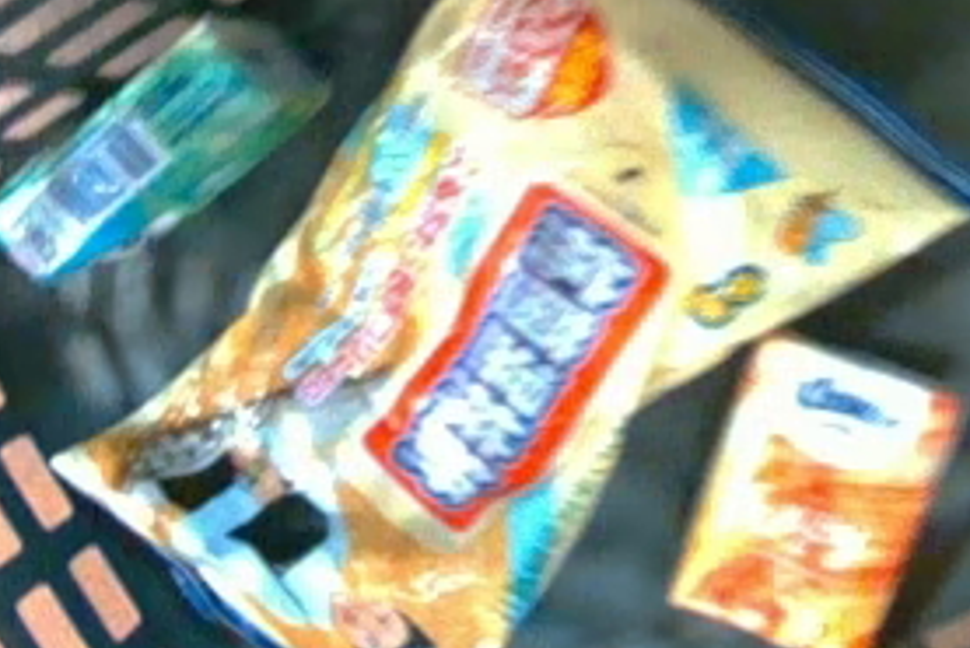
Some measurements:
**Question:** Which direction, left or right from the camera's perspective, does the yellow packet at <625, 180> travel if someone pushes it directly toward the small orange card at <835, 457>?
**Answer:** right

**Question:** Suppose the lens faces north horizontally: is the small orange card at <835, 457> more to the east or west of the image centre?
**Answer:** east

